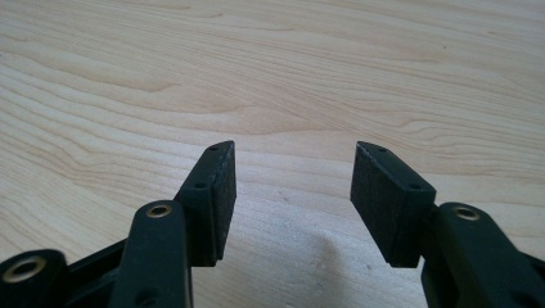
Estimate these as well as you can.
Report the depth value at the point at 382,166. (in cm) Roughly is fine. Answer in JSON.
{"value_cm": 8}
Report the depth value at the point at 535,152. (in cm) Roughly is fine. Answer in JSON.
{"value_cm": 16}
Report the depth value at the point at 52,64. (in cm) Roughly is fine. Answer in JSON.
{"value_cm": 19}
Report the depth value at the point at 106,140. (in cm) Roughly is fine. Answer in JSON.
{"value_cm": 15}
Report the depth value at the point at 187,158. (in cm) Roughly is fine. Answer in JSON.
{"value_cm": 15}
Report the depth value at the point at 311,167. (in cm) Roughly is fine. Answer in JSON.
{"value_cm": 15}
